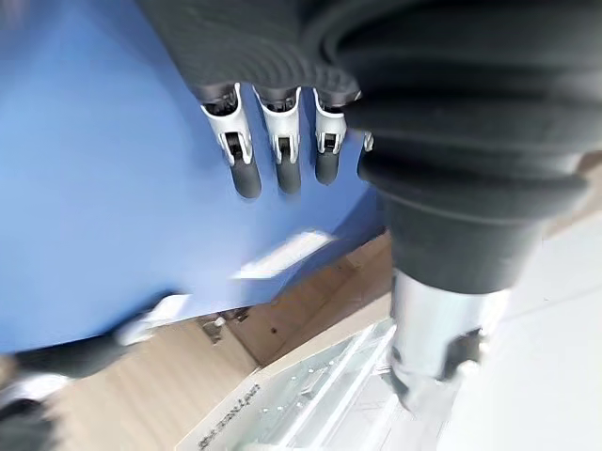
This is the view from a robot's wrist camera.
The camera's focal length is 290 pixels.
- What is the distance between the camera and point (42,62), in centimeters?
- The depth is 8.3 cm.
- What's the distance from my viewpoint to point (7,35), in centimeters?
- 7.5 cm from the camera.
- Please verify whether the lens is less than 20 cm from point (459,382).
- Yes.
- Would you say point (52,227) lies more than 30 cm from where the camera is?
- No.
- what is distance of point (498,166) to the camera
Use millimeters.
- It's about 51 mm away.
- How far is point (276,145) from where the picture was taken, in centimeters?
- It's roughly 14.4 cm from the lens.
